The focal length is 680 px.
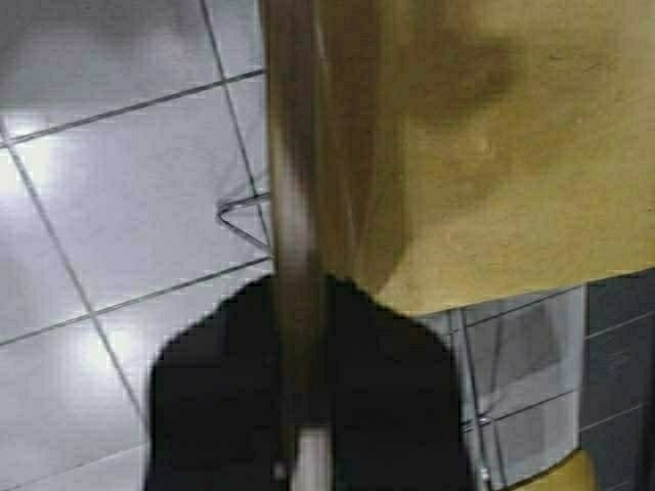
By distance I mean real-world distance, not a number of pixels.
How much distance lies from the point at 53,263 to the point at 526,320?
77.1 cm

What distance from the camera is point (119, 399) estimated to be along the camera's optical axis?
100.9 cm

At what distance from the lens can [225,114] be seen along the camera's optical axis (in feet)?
2.800

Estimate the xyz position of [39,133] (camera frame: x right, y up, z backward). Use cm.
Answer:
(-33.9, 15.7, -80.3)

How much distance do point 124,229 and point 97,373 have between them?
0.232 m

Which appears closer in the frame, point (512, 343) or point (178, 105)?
point (178, 105)

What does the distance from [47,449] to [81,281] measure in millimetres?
290

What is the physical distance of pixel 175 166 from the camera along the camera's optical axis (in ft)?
2.842

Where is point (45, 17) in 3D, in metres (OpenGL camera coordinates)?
(-0.308, 0.273, -0.745)

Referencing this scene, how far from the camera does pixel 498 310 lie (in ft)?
3.789

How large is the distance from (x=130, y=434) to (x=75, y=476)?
0.110 m

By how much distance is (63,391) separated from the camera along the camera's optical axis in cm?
97.5

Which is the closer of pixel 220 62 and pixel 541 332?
pixel 220 62

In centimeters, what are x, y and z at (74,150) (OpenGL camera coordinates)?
(-30.5, 14.0, -82.2)

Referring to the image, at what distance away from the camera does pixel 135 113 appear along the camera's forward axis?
2.691 feet

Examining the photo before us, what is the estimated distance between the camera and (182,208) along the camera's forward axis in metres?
0.896

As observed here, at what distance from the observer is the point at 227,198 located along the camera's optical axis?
2.981 ft

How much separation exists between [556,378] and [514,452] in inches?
6.97

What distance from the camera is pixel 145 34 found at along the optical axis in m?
0.783

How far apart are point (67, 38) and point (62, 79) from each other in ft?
0.153
